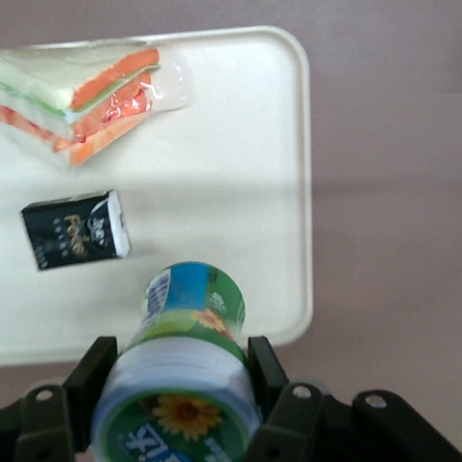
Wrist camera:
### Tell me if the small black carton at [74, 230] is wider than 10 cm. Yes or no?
no

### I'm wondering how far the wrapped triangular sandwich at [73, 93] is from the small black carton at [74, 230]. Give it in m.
~0.123 m

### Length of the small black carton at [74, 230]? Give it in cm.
~7.6 cm

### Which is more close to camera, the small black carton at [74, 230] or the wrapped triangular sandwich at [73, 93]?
the wrapped triangular sandwich

